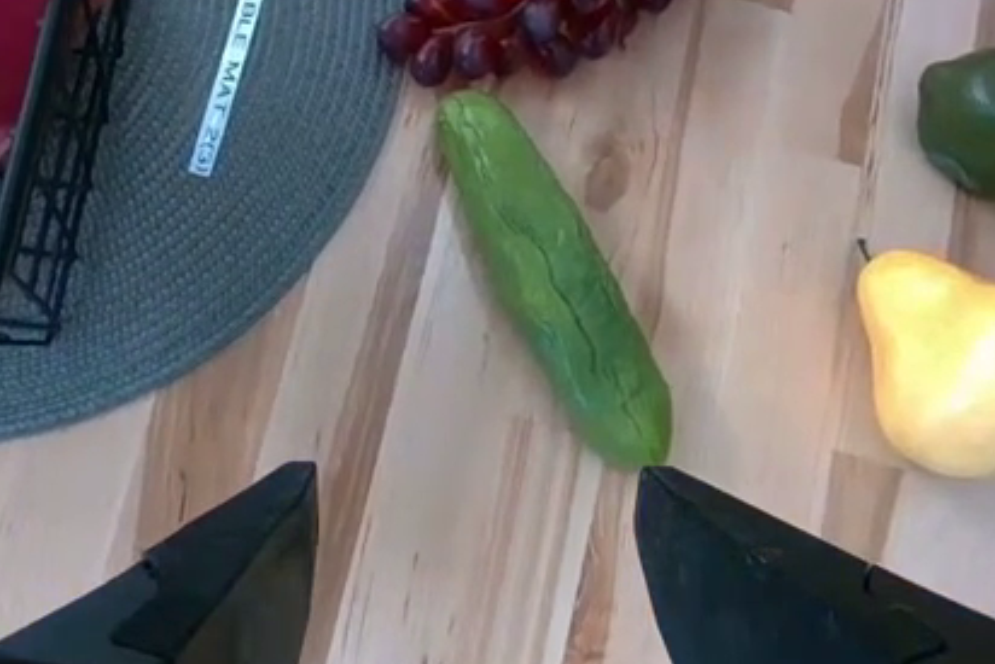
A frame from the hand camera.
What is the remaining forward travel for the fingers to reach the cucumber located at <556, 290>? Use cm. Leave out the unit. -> 17.7
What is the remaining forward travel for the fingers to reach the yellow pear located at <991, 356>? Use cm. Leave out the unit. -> 15.2
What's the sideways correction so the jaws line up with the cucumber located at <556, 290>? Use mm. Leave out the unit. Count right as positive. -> +38
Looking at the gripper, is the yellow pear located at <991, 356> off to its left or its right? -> right
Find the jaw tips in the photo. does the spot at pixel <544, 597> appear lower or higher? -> lower
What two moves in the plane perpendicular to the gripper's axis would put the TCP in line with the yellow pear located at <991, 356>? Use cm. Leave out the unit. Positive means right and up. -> +18.3, -3.1
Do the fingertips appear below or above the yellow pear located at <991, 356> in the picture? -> below
